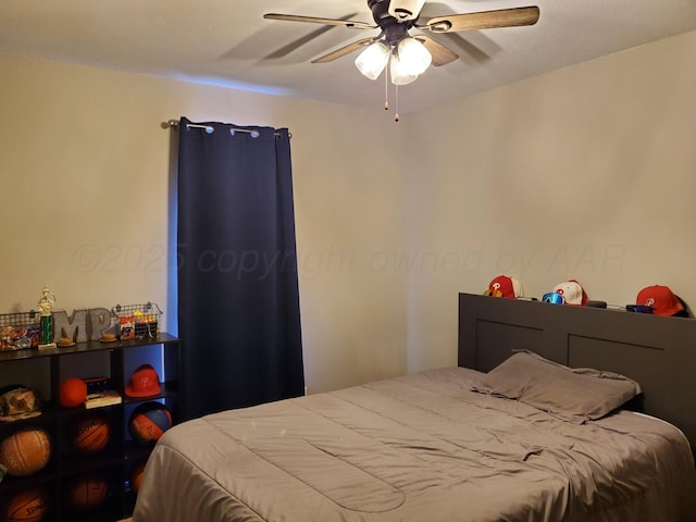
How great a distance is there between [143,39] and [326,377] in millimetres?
2556

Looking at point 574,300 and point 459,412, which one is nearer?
point 459,412

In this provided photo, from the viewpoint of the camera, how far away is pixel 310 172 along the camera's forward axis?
391 centimetres

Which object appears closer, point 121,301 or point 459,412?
point 459,412

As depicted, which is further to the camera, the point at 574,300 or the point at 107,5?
the point at 574,300

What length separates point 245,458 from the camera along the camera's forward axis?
6.85 ft

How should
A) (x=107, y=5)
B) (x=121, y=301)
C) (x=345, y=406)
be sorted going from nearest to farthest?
(x=107, y=5), (x=345, y=406), (x=121, y=301)

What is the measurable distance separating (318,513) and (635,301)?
2.17m

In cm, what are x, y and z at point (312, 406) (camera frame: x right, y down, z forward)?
(-18, 74, 271)

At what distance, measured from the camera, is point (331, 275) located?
159 inches

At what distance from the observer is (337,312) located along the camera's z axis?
4.07 m

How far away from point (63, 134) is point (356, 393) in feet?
7.30

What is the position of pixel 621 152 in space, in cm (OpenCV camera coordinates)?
(152, -60, 296)

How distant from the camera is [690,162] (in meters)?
2.68

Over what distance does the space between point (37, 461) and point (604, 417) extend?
2.73m

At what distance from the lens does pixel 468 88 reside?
3648 millimetres

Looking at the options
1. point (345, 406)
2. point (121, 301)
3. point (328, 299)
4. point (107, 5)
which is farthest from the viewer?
point (328, 299)

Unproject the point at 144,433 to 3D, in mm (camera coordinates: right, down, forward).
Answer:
(-1114, 942, 2908)

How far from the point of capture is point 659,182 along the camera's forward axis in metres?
2.80

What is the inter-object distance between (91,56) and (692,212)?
327cm

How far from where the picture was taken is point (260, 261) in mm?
3588

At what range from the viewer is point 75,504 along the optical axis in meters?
2.77

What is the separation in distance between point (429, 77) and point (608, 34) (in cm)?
106
